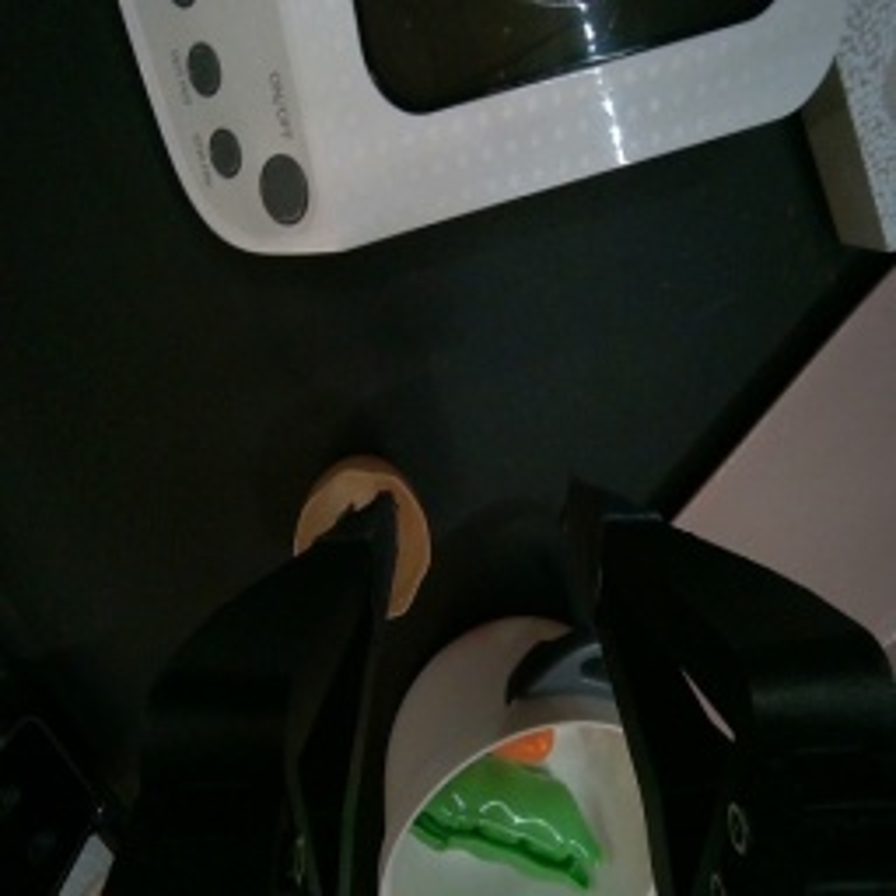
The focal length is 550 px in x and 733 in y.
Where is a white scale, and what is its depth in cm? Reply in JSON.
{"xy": [288, 127], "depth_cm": 13.6}
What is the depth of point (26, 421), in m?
0.172
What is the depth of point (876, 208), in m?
0.179
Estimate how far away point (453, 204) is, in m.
0.146
